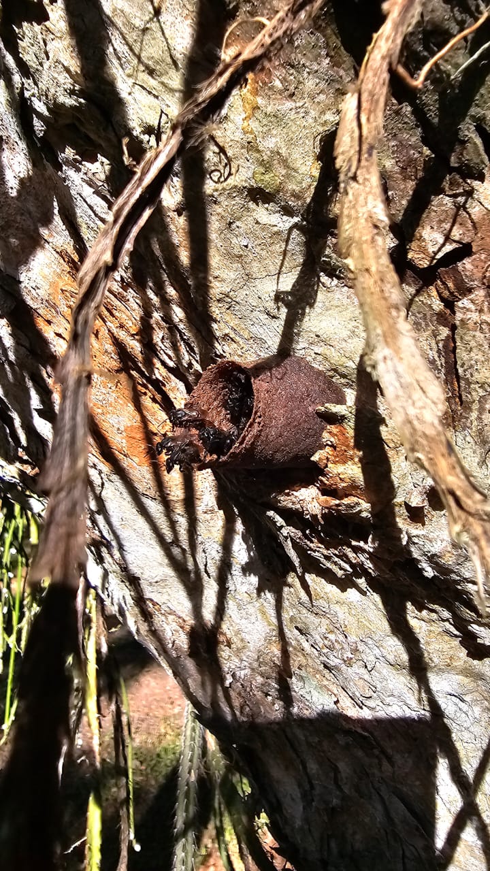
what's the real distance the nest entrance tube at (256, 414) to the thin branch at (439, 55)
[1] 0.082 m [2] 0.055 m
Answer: [1] 0.082 m
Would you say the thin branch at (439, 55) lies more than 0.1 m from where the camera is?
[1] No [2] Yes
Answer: [2] Yes
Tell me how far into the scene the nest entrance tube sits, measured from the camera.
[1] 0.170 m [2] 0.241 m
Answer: [1] 0.170 m
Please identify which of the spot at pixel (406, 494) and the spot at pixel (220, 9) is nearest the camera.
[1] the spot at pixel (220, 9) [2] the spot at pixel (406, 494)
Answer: [1] the spot at pixel (220, 9)
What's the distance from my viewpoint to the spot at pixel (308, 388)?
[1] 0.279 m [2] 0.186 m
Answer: [2] 0.186 m
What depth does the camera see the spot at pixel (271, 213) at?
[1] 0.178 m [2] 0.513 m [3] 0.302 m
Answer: [1] 0.178 m
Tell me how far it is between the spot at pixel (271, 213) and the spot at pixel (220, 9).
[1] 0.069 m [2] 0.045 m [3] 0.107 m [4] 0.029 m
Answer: [2] 0.045 m
